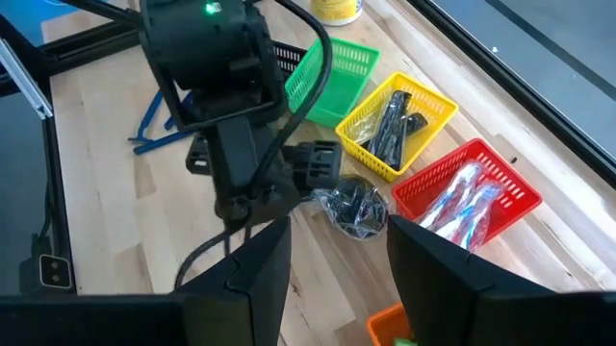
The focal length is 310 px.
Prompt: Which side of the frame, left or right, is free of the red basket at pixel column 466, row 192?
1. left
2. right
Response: 1

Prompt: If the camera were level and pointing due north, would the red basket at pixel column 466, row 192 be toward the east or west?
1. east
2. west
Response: 1

